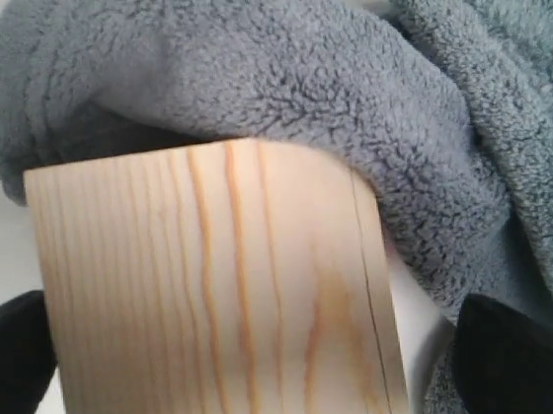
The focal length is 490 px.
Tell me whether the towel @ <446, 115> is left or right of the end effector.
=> right
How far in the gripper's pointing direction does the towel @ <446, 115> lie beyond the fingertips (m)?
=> around 0.023 m
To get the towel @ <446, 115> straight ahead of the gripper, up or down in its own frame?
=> up
